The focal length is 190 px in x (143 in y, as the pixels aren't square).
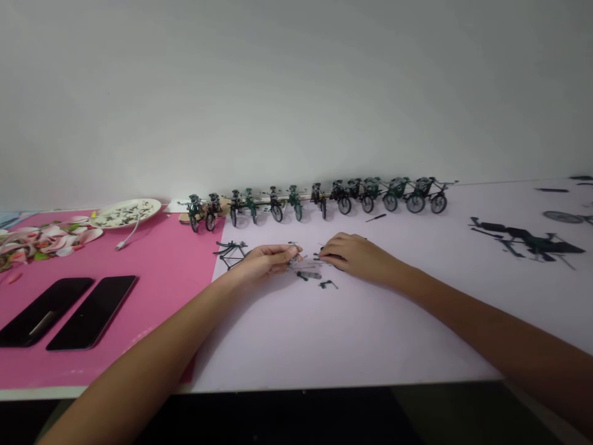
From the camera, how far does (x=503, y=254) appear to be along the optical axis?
49.1 cm

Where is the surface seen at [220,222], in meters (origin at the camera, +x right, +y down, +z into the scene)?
(-0.229, -0.001, 0.559)

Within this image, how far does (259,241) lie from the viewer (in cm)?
49.4

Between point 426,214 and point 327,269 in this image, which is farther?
point 426,214

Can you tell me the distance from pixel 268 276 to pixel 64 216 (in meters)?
0.856

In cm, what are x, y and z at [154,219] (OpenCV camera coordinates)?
(-46.0, -1.1, 56.7)

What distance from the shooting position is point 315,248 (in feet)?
1.563

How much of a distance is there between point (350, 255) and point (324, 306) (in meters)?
0.121

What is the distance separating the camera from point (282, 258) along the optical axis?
1.092ft

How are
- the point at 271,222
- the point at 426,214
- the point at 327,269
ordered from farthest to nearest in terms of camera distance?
the point at 426,214 → the point at 271,222 → the point at 327,269

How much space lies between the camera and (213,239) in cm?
49.6

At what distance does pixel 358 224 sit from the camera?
1.873 ft

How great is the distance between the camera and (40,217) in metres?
0.579

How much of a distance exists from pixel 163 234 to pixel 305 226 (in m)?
0.412

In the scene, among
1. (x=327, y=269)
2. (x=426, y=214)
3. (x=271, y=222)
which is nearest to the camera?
(x=327, y=269)

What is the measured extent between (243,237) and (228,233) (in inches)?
2.12

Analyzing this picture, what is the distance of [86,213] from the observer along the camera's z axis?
0.623 m

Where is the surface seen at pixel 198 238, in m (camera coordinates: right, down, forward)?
(-0.268, 0.057, 0.498)

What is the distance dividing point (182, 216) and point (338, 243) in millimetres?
491

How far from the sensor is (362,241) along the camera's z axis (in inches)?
15.22

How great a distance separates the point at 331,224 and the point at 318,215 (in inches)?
2.30
